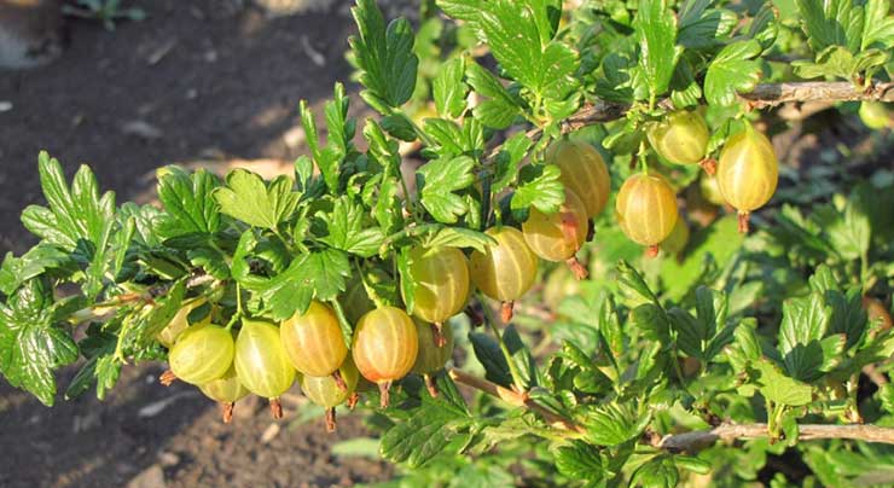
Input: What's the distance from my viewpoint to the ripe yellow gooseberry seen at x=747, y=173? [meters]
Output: 0.41
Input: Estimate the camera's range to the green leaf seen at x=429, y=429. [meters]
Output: 0.44
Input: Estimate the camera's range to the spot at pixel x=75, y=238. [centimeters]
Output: 39
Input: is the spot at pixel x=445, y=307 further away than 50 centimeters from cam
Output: Nope.
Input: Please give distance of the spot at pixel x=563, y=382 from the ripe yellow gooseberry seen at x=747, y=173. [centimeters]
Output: 10
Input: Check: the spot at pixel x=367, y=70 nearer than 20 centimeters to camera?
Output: Nope.
